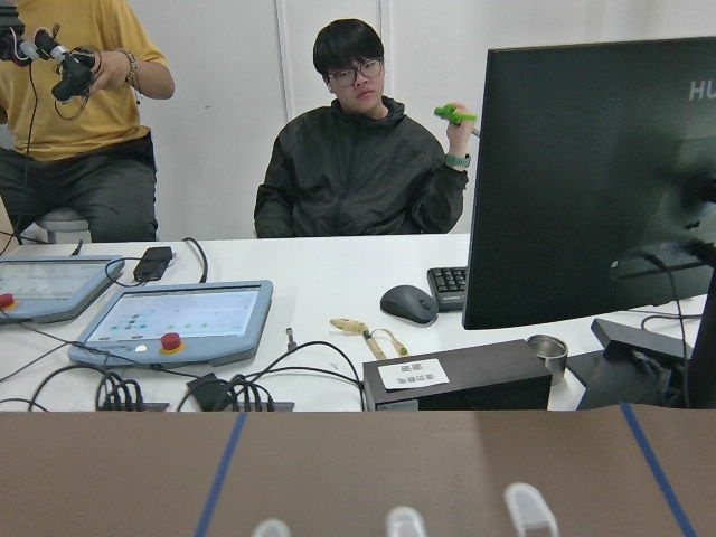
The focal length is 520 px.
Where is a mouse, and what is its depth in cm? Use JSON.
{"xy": [408, 302], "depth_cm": 88.6}
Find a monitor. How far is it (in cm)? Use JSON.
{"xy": [595, 176], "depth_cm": 53.7}
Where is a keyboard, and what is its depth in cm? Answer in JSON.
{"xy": [449, 280], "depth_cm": 96.4}
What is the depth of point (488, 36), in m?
2.126
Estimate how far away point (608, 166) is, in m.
0.534
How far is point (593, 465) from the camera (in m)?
0.470
